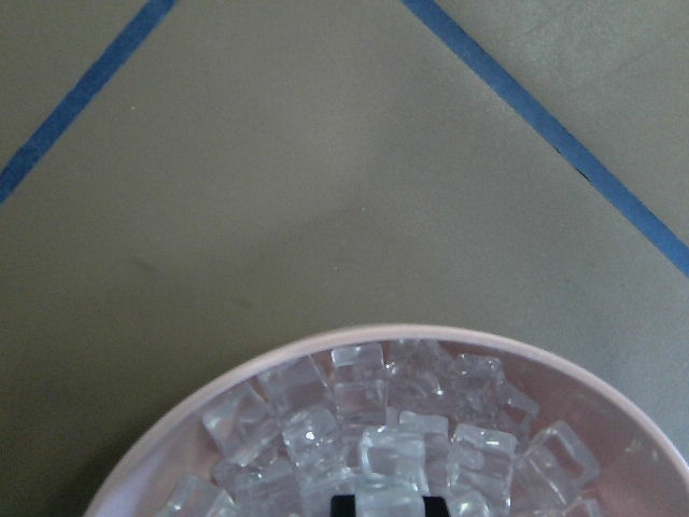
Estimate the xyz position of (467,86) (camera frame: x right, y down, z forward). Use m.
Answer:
(0.056, -0.078, 0.229)

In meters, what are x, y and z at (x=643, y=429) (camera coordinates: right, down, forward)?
(0.086, 0.050, 0.143)

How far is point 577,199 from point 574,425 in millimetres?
106

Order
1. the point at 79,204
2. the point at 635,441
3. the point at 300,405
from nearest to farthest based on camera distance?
the point at 635,441 < the point at 300,405 < the point at 79,204

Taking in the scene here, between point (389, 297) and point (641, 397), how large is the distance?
135 mm

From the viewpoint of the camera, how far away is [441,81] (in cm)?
22.8

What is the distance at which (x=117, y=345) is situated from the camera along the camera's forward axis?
9.12 inches

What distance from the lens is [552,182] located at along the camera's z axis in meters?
0.234

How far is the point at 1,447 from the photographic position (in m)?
0.233

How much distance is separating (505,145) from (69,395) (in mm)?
235

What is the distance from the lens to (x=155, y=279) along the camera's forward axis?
23.0cm

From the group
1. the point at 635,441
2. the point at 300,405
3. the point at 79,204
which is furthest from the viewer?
the point at 79,204

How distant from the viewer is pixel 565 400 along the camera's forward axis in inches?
6.89

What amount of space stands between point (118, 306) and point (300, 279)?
0.278ft

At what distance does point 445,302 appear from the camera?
0.777 feet

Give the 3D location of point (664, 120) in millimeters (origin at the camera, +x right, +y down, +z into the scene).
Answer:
(150, -65, 234)

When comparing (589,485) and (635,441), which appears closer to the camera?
(635,441)

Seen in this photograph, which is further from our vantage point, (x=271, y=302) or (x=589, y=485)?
(x=271, y=302)

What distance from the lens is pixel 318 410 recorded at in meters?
0.183

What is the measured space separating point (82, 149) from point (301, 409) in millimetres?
152

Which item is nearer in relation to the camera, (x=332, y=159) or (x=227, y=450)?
(x=227, y=450)

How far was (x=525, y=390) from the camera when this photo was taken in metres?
0.190

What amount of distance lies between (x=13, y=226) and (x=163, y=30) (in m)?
0.111
